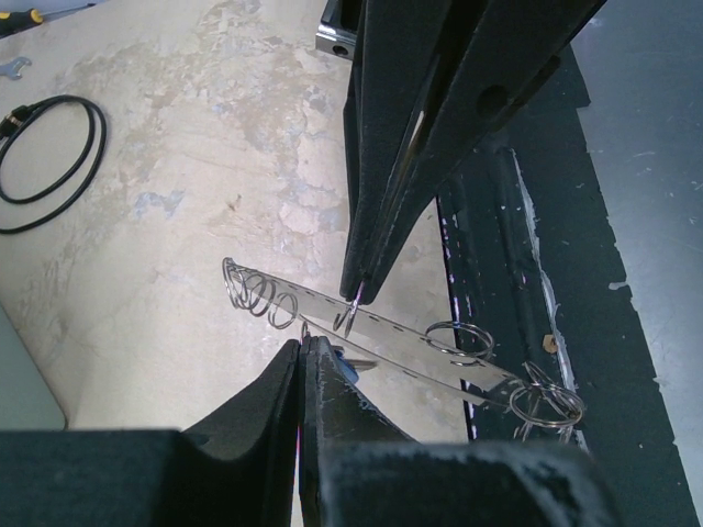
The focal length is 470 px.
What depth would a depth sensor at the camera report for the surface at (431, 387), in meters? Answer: 0.320 m
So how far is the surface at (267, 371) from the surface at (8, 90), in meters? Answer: 0.714 m
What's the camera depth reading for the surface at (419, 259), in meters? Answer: 0.360 m
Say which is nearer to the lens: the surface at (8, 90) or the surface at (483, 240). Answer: The surface at (483, 240)
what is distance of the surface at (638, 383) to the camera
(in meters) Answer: 0.285 m
